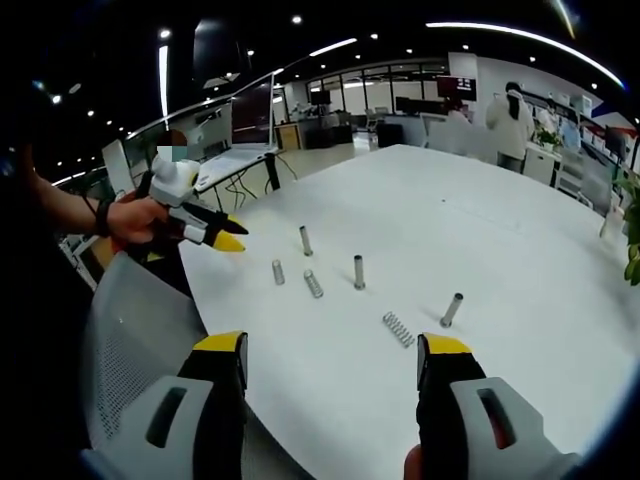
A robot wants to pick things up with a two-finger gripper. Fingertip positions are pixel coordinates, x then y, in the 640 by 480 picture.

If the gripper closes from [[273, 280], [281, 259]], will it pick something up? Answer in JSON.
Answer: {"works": false, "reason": "slips"}

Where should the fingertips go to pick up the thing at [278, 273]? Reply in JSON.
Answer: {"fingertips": [[268, 273], [288, 267]]}

